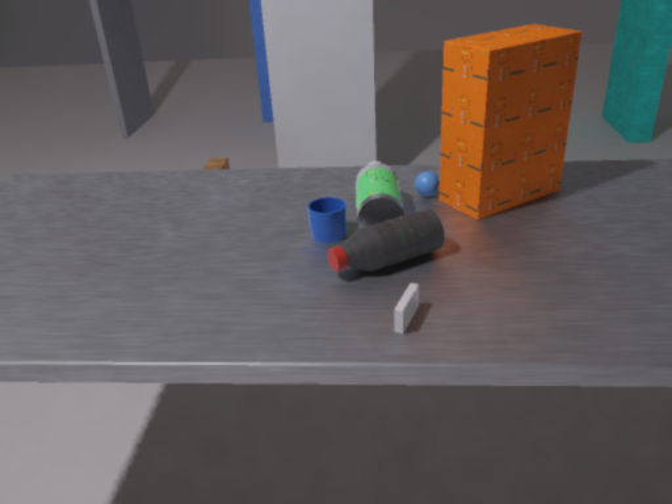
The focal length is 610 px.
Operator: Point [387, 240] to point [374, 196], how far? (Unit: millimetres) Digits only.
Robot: 98
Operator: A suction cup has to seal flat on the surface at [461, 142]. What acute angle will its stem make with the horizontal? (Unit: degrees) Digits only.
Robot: 0
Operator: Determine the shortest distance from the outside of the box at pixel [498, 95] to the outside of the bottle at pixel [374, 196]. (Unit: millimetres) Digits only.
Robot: 65
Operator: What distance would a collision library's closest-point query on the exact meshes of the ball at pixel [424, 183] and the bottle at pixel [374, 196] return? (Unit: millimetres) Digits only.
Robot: 33
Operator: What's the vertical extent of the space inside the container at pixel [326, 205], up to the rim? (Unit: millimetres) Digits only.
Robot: 45
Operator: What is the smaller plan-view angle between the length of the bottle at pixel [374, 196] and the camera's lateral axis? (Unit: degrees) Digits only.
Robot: 89
